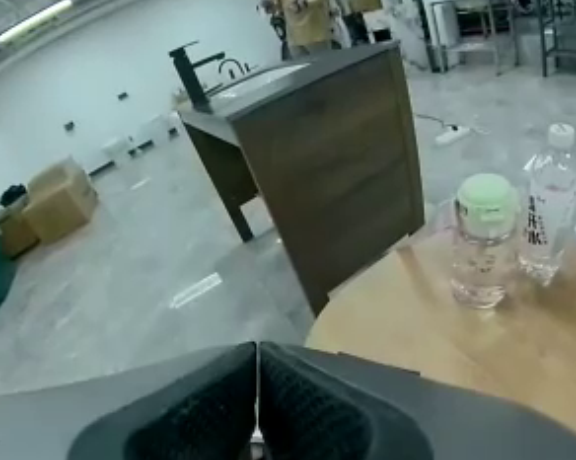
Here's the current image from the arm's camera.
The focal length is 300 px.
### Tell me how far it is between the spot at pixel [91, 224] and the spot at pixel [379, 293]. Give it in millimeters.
Approximately 3055 mm

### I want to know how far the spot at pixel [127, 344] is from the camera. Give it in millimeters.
Approximately 1203 mm

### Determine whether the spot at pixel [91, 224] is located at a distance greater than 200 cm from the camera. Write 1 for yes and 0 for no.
1

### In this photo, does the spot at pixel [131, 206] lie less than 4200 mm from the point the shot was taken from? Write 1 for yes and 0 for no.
1

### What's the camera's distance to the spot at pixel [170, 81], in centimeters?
Approximately 435.2 cm

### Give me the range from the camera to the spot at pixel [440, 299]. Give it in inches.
Approximately 16.8 in

